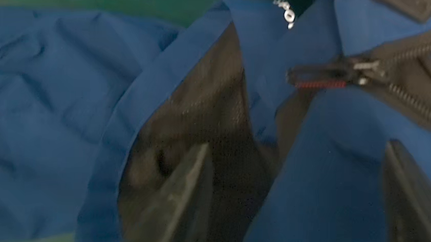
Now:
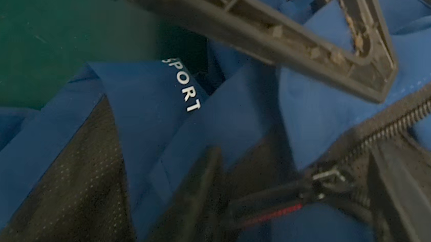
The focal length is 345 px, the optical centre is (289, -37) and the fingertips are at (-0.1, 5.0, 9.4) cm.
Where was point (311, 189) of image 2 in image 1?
[353, 74]
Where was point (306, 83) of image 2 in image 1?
out of view
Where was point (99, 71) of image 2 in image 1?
[228, 3]
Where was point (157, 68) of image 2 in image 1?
[270, 8]
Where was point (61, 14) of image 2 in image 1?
out of view
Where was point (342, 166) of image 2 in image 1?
[383, 66]
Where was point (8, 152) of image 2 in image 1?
[169, 50]
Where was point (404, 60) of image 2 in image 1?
out of view
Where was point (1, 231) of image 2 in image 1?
[166, 100]
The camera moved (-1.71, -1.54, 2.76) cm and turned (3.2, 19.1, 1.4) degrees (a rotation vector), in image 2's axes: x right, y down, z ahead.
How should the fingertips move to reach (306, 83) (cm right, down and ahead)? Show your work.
Same point in image 1: out of view, so can't triangulate
Estimated depth ≈ 11.4 cm
Right of the camera ≈ 0.6 cm
Down from the camera ≈ 3.7 cm
From the fingertips = (right, down, depth) − fingertips = (0.6, 3.7, 11.4) − (-0.1, 5.0, 9.4) = (0.7, -1.3, 2.0) cm
Is that point where the fingertips would close? no
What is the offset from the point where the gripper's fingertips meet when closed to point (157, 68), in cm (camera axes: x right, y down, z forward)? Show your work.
Same point in image 1: (270, 8)
Lens distortion: small, but non-square pixels can throw off triangulation
Estimated depth ≈ 24.1 cm
Right of the camera ≈ -9.2 cm
Down from the camera ≈ 6.9 cm
From the fingertips = (right, down, depth) − fingertips = (-9.2, 6.9, 24.1) − (-0.1, 5.0, 9.4) = (-9.1, 1.9, 14.7) cm
Is that point where the fingertips would close? no
